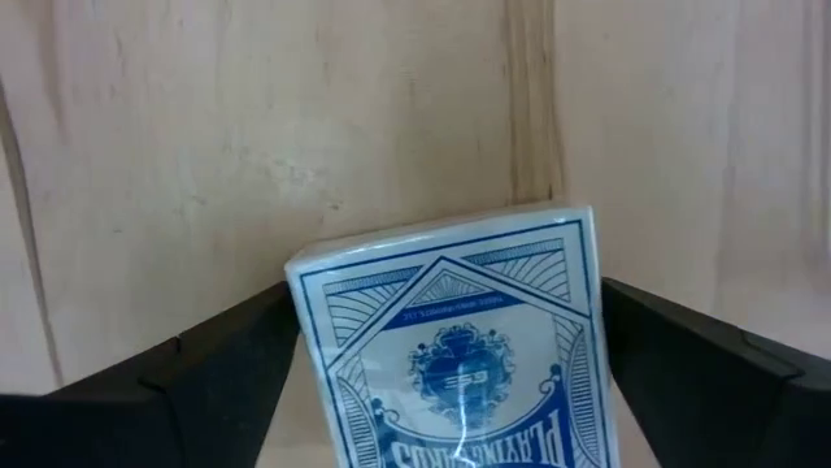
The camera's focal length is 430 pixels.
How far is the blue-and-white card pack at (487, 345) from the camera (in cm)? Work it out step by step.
Physical size ≈ 6.0 cm
Opposite edges: (315, 365), (603, 333)
Size in pixels = sqrt((603 - 315)^2 + (365 - 333)^2) = 290 px
Distance from the camera = focal length * physical size / size in pixels = 430 * 6.0 / 290 = 8.9 cm
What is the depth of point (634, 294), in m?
0.093
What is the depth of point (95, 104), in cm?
9.2
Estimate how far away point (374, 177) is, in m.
0.097
